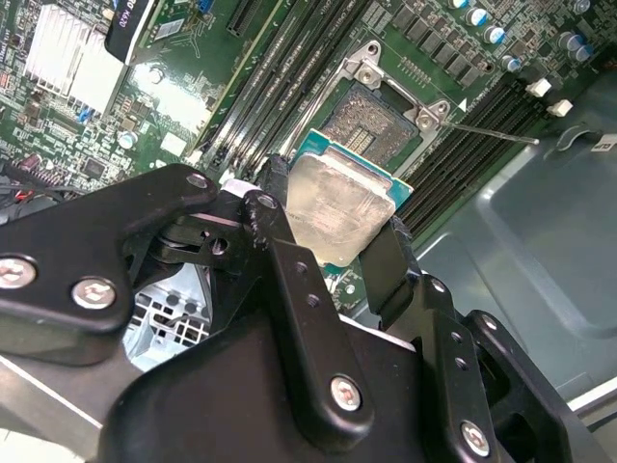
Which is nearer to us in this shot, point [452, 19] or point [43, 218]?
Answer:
point [43, 218]
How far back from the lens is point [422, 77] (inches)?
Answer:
8.7
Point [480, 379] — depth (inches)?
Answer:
3.3
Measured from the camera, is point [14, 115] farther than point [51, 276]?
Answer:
Yes
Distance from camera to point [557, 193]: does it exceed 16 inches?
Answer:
No
